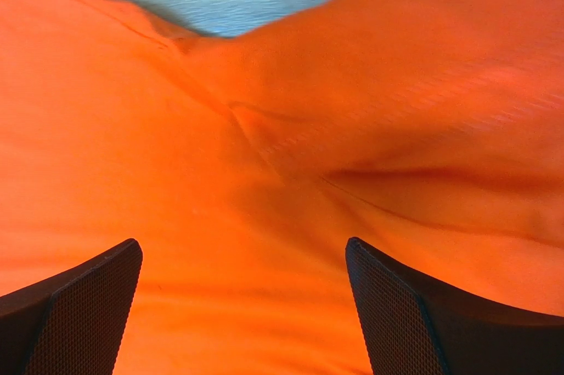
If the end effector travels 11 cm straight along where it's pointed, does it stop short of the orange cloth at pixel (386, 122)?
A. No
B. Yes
A
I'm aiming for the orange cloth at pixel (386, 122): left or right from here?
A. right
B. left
A
